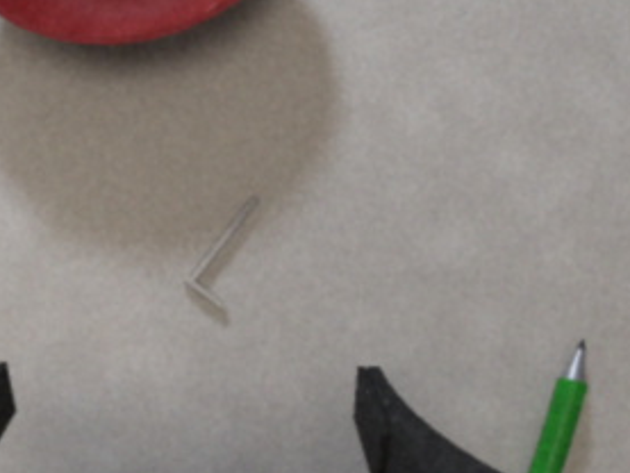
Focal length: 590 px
<question>Given 50 centimetres, is the marker at [549, 453] nearer the camera than that?
a) Yes
b) No</question>
<answer>a</answer>
<question>Given 10 centimetres, is the spot at pixel [467, 351] nearer the camera than that?
a) No
b) Yes</question>
<answer>a</answer>
<question>Given 30 centimetres, is the hex key at [214, 253] nearer the camera than that?
a) Yes
b) No</question>
<answer>a</answer>
<question>Given 13 centimetres, is the spot at pixel [449, 312] nearer the camera than that?
a) No
b) Yes</question>
<answer>a</answer>
